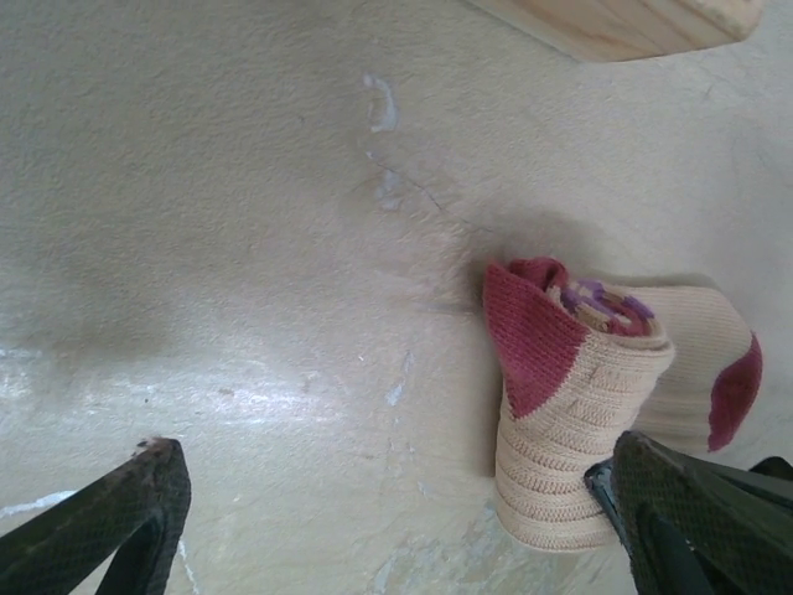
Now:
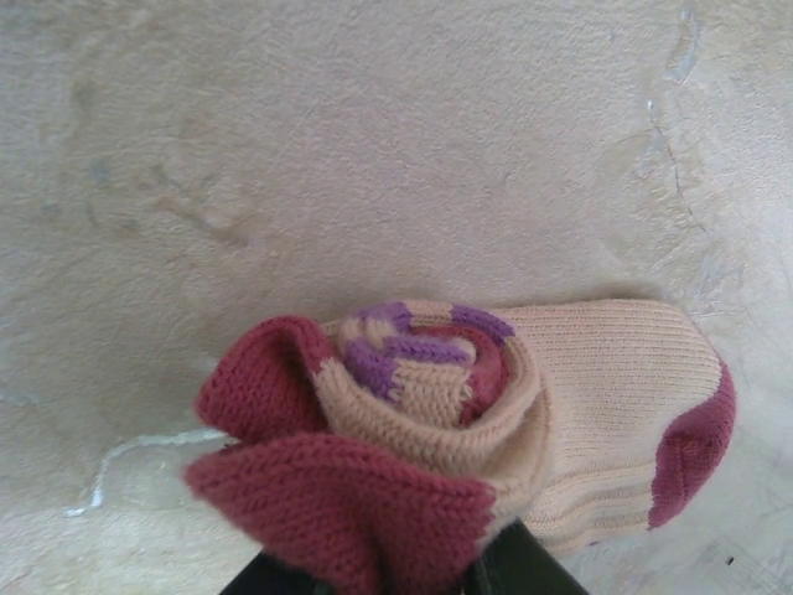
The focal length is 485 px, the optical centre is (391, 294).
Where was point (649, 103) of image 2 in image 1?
[369, 153]
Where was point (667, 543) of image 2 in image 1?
hidden
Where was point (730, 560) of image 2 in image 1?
hidden
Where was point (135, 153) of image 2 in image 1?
out of view
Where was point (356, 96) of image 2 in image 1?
[84, 231]
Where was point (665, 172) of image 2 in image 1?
[417, 198]
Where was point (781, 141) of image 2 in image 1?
[537, 139]
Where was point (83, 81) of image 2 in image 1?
out of view
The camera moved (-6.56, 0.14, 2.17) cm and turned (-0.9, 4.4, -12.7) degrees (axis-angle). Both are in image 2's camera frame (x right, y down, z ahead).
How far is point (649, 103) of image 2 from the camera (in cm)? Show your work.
Same point in image 1: (369, 153)
Lens distortion: small
Corrected for the turn = (369, 153) rotated by (0.9, -4.4, 12.7) degrees = (364, 139)
Shift in x = 364 - 649 = -285 px
Pixels from centre = 364 - 391 = -27 px
Depth = (focal length * move right - pixels from centre * move ahead) / shift = (485 * (-6.56) - (-27) * 2.17) / (-285) = (-3181.6 - (-58.59)) / (-285) = -3123.01 / (-285) = 11.0 cm
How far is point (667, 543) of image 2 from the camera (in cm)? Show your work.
Same point in image 1: hidden, so can't triangulate
Depth ≈ 22.6 cm
